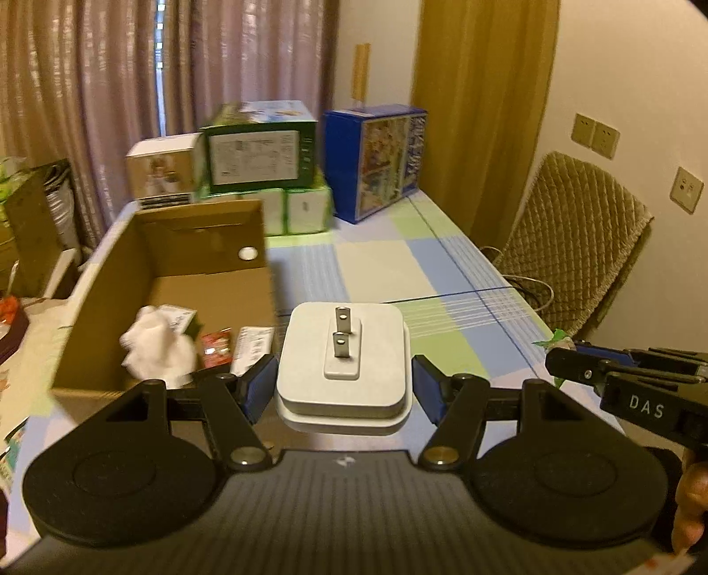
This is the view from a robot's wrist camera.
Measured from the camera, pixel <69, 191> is 1124 millimetres away.
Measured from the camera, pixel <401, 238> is 668 millimetres away.
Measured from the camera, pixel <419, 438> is 328 millimetres away.
